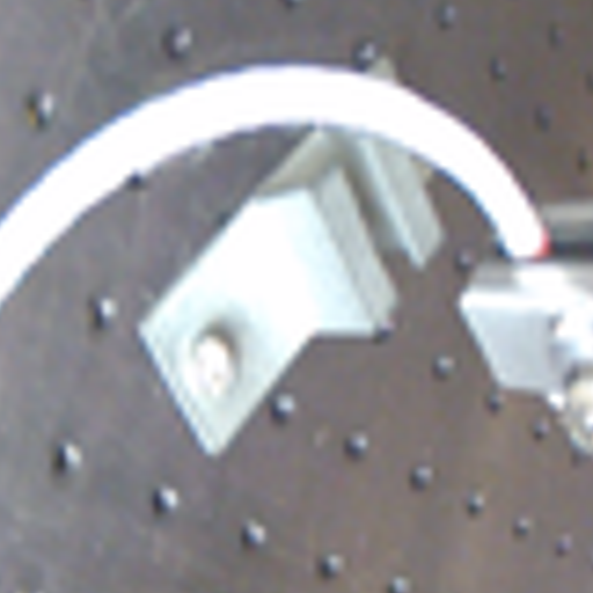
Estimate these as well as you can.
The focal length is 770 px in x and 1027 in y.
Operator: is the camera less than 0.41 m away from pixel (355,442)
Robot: yes
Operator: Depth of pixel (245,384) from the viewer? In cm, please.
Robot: Roughly 18 cm.
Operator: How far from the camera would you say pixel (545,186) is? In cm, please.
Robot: 25 cm or so.
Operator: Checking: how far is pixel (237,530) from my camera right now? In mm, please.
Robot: I'd estimate 180 mm.
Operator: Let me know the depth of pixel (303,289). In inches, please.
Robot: I'd estimate 7 in.
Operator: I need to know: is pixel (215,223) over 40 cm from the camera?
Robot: no
